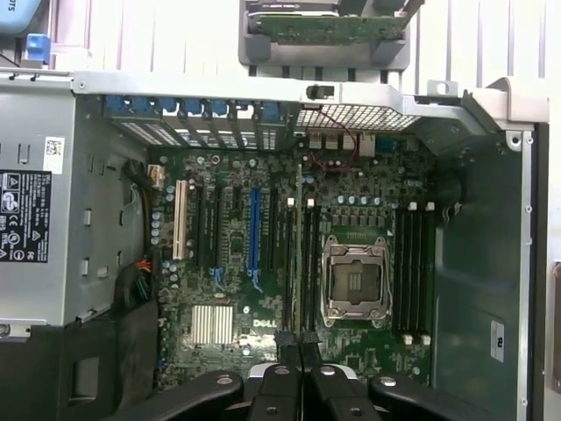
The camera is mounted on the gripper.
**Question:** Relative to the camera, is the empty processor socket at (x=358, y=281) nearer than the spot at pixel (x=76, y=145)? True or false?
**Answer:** false

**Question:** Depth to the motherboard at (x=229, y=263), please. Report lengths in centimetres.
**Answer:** Somewhere near 38.7 cm.

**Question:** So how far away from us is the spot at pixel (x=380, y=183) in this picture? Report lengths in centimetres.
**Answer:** The spot at pixel (x=380, y=183) sits about 39.5 cm away.

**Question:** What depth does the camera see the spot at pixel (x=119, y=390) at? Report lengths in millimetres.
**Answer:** Roughly 273 mm from the viewpoint.

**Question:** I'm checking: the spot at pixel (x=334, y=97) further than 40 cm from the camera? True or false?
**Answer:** false

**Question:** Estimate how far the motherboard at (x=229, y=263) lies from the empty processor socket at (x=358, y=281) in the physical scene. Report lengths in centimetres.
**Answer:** About 14.7 cm, straight-line.

